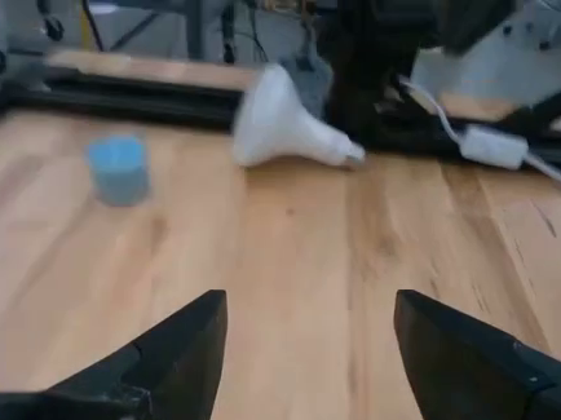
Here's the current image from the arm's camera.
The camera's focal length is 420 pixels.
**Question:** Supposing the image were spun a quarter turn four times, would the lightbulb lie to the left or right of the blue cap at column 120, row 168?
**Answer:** right

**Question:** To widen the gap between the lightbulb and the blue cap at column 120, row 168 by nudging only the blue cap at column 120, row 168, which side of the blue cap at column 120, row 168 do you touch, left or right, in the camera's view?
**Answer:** right

